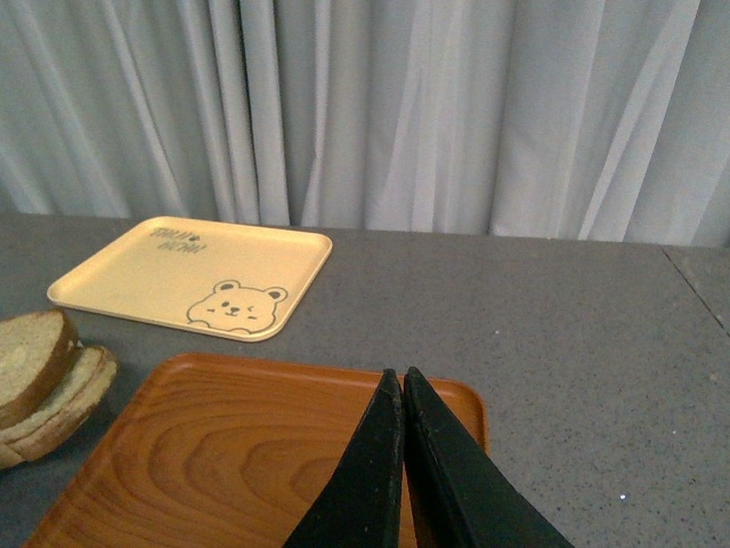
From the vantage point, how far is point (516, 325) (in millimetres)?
496

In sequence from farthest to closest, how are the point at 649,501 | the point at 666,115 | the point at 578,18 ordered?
the point at 666,115, the point at 578,18, the point at 649,501

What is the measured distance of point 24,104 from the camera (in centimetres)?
67.3

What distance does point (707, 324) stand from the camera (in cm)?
49.5

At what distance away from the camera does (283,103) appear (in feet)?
1.972

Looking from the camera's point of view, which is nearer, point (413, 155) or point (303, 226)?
point (413, 155)

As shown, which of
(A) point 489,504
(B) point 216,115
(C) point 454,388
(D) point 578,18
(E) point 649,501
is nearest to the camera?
(A) point 489,504

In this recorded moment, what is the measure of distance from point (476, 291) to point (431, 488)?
0.495m

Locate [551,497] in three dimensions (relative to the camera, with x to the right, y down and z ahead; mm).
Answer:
(137, 161, 332)

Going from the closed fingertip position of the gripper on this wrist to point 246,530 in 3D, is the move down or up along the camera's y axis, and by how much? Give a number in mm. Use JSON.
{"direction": "down", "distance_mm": 152}

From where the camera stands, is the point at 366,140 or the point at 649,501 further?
the point at 366,140

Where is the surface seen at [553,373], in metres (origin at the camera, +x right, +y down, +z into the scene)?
(0.181, 0.091, 0.435)

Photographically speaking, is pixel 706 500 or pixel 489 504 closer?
pixel 489 504

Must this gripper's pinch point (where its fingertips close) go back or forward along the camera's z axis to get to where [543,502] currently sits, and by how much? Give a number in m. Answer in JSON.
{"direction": "forward", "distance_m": 0.228}

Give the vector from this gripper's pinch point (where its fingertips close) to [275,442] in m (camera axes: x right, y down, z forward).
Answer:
(-0.082, 0.112, 0.273)

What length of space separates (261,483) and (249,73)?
48.4 cm

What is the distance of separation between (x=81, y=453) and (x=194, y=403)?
93mm

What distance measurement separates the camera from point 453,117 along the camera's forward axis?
58.1 cm

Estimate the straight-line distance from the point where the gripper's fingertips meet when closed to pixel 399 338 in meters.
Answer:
0.385

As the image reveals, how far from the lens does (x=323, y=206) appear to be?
0.687 meters

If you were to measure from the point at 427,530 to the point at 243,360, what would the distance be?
38.8 centimetres

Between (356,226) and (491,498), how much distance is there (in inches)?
25.67

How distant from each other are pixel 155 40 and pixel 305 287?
0.384 m

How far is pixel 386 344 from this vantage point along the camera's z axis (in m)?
0.474

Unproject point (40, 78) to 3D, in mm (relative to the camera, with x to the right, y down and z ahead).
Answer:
(-453, -281, 628)

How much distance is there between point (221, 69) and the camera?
1.887 ft

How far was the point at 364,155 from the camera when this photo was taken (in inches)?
24.78
